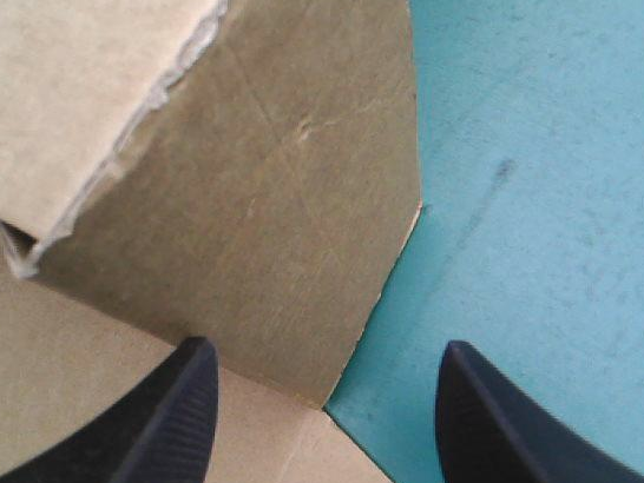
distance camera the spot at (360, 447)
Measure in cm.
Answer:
24.5
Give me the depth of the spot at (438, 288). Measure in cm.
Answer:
25.3
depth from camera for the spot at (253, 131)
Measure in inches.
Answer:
4.1
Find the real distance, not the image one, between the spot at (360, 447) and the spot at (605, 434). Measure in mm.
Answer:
95
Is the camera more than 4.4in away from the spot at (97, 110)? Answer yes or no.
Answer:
No.
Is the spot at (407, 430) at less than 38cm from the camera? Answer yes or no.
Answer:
Yes.
